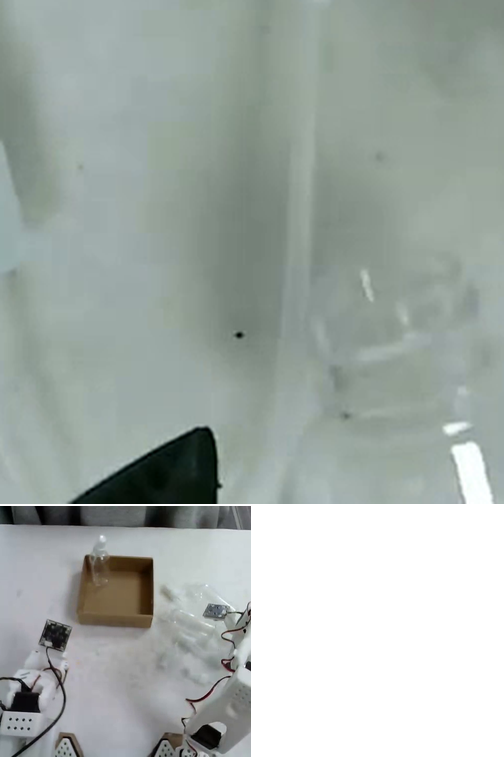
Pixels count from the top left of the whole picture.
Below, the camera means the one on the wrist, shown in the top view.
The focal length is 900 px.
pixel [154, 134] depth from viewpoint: 12 cm
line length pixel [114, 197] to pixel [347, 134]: 3 cm
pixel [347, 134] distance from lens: 12 cm
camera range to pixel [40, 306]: 14 cm
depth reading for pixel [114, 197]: 13 cm
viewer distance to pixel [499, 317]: 12 cm
